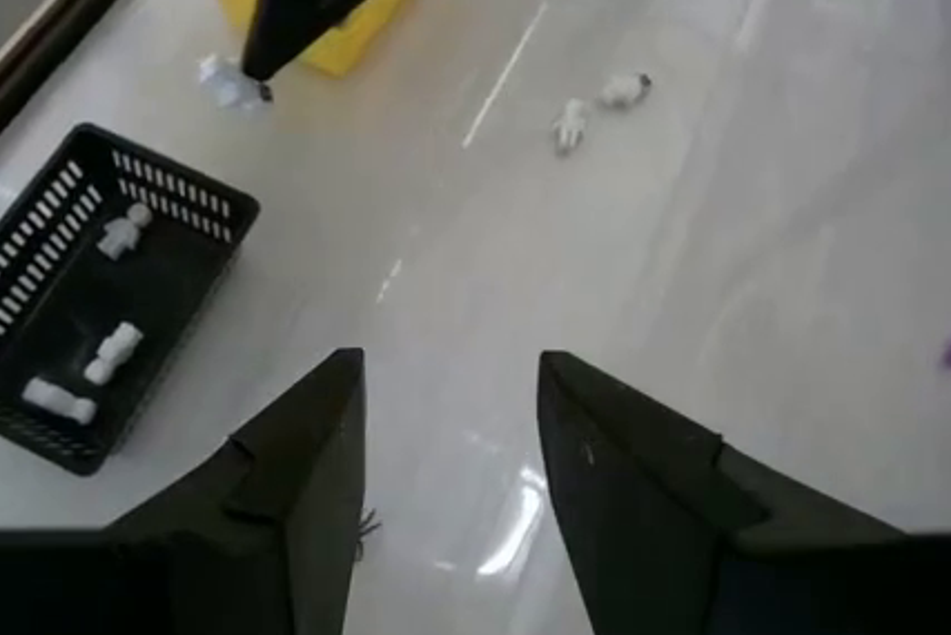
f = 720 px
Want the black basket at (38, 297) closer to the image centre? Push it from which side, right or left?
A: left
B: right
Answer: A
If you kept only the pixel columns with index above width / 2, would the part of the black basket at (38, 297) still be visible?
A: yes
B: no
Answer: B
